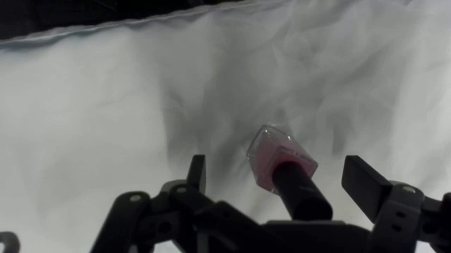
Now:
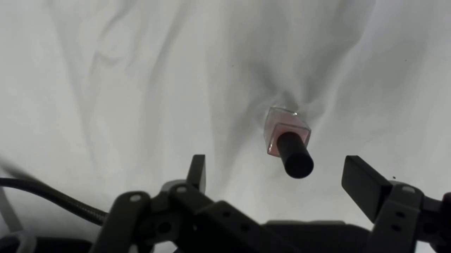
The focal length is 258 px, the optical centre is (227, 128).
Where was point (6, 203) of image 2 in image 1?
out of view
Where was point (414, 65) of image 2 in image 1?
out of view
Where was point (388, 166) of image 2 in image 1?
out of view
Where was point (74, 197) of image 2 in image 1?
out of view
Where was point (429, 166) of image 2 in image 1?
out of view
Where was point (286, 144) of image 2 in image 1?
moved
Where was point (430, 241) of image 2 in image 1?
on the gripper
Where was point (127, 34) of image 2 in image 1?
hidden
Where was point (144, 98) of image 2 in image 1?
out of view
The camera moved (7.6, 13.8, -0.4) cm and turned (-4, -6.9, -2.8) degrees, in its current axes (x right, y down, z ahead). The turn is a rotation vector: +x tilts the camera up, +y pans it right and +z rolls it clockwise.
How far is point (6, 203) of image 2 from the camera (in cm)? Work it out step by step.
Same point in image 1: out of view, so can't triangulate
Depth by eye ~ 28.0 cm
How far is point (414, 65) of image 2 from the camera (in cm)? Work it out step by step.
Same point in image 1: out of view, so can't triangulate
Depth by eye ~ 20.6 cm
